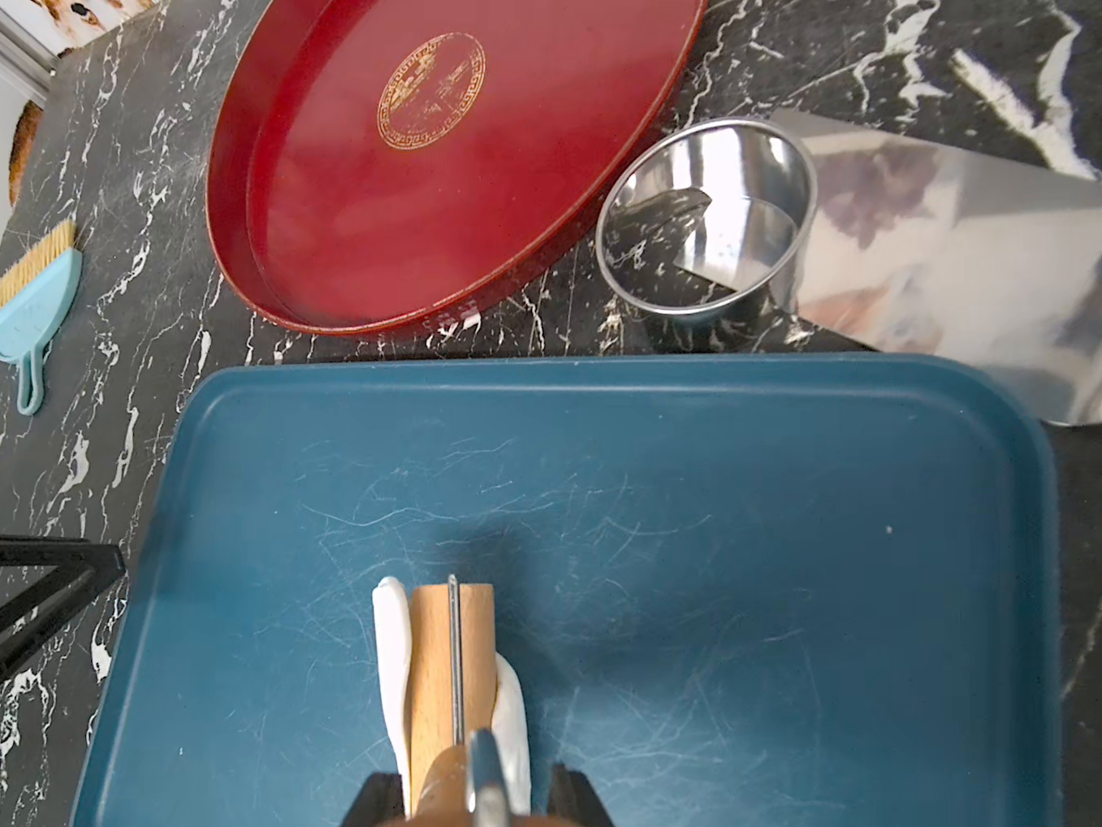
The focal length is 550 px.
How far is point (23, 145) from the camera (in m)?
0.613
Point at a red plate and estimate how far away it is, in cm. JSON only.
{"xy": [429, 130], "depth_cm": 30.5}
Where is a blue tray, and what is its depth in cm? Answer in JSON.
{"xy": [758, 539], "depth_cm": 18.6}
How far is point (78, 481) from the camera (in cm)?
38.4
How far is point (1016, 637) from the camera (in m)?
0.153
